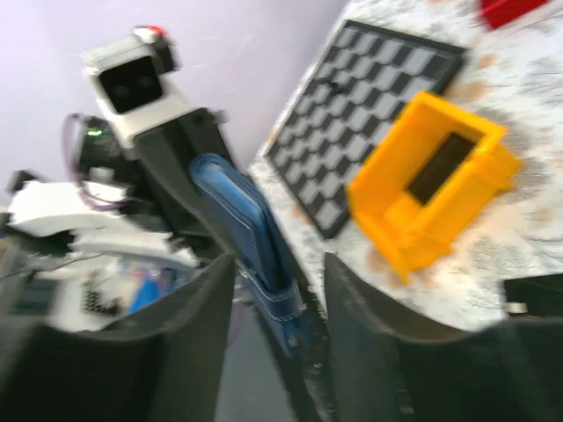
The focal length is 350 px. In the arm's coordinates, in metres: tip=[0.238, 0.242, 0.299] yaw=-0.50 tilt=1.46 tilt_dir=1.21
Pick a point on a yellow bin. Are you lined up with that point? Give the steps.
Yellow bin: pixel (441, 163)
Going straight down, the gripper lands at: (533, 338)
Gap right in the image ~ -0.030 m
Gap up in the image ~ 0.208 m
Image right, in the arm's axes = (cos(yaw), sin(yaw)) = (cos(-0.50), sin(-0.50)) = (0.878, -0.479)
Image up, in the arm's axes = (-sin(yaw), cos(yaw)) = (0.479, 0.878)
Move = gap right * image right + gap up * image up = -0.030 * (0.878, -0.479) + 0.208 * (0.479, 0.878) = (0.073, 0.197) m
Target = tip + move = (0.238, 0.242) + (0.073, 0.197) = (0.311, 0.439) m
Length of the move = sqrt(0.073**2 + 0.197**2) = 0.210 m
Lined up (within 0.02 m)? 0.210 >= 0.02, so no
